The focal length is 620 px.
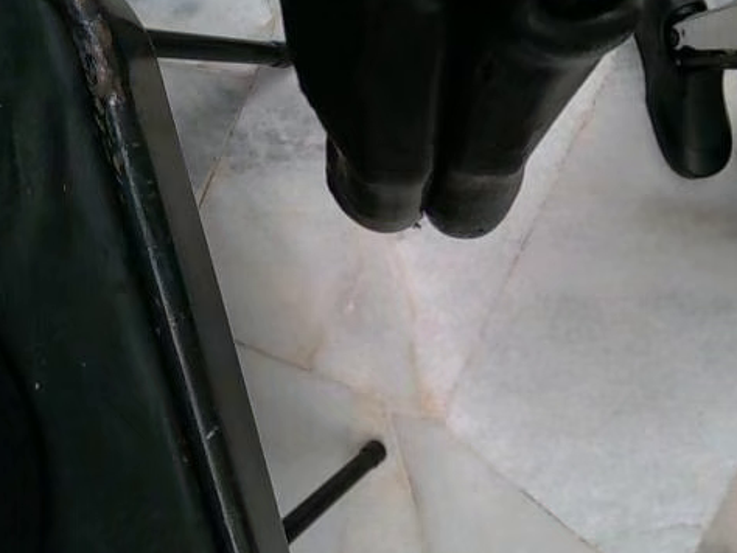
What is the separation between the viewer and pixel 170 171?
253mm

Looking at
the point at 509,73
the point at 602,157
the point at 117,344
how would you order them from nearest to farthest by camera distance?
the point at 509,73
the point at 117,344
the point at 602,157

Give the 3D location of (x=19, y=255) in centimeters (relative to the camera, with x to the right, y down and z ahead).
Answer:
(-12.6, -0.8, 23.1)

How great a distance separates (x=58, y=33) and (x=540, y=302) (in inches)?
20.09

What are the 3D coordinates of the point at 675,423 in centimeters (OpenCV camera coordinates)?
(32.2, 15.4, 63.9)

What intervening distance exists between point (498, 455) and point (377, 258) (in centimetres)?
24.3

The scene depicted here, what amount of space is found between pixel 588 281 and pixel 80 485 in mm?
521

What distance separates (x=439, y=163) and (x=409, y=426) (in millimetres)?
597

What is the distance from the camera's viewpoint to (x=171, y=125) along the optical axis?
27.0 cm

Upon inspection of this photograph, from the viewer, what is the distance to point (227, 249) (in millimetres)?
643

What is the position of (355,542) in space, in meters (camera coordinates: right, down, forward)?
(-0.014, 0.285, 0.666)

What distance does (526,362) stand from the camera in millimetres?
640

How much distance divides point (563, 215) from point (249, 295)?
33.0 centimetres

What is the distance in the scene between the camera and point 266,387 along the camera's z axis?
2.139ft

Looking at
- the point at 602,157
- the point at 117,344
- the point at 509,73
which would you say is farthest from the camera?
the point at 602,157

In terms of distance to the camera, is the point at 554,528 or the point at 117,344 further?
the point at 554,528

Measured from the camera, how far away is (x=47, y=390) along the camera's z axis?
0.233m

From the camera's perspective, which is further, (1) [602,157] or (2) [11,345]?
(1) [602,157]

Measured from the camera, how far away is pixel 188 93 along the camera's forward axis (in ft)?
2.093

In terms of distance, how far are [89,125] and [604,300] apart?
0.533 m

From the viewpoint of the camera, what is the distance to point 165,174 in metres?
0.247

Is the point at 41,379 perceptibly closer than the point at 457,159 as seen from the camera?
No

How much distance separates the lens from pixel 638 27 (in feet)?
1.982
